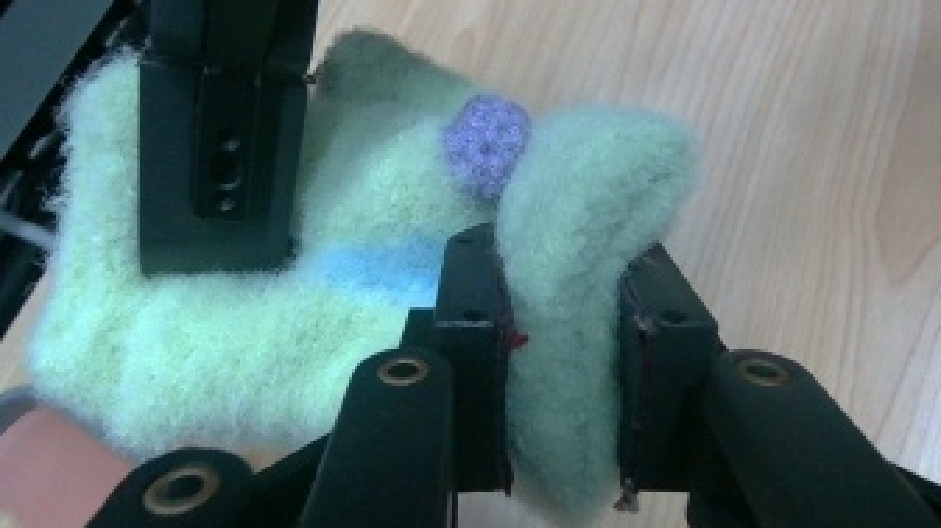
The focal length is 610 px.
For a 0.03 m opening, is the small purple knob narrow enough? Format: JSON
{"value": true}
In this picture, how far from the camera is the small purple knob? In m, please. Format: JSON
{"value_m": 0.100}
